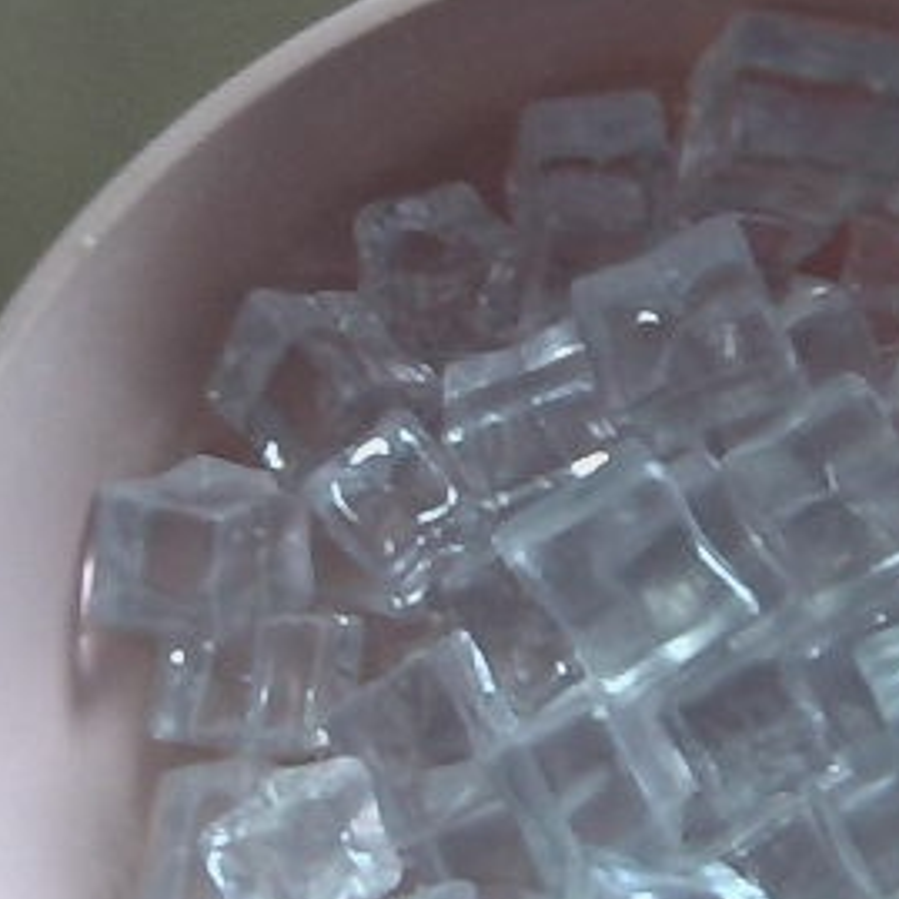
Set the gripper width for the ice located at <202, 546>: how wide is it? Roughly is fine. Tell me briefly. Approximately 3 cm.
